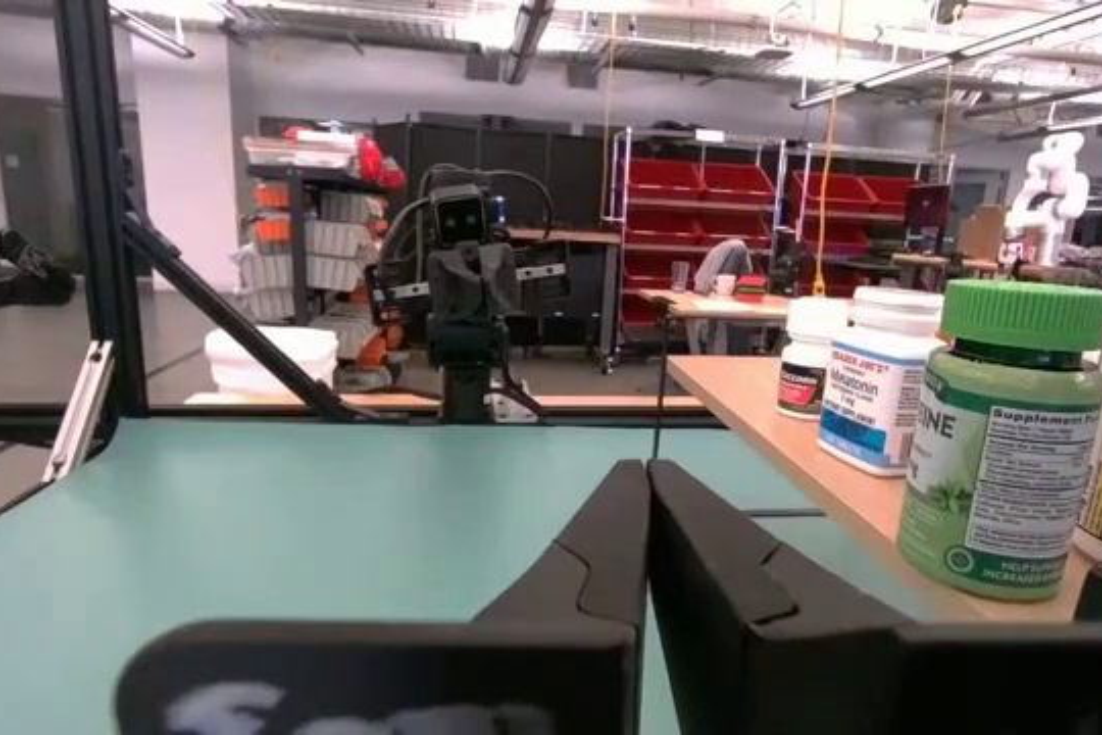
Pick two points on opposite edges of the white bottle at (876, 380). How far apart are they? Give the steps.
True size ≈ 8.3 cm
Endpoints: (853, 464), (902, 291)
Size in pixels = √((902 - 853)² + (464 - 291)²) = 180 px
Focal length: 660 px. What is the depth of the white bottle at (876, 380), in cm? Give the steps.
Distance from the camera = focal length · true size / size in pixels = 660 · 8.3 / 180 = 30.4 cm
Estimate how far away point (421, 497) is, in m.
0.597
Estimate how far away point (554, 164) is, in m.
4.184
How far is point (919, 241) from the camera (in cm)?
390.5
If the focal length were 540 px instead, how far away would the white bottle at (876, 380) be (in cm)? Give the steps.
Distance from the camera = focal length · true size / size in pixels = 540 · 8.3 / 180 = 24.9 cm
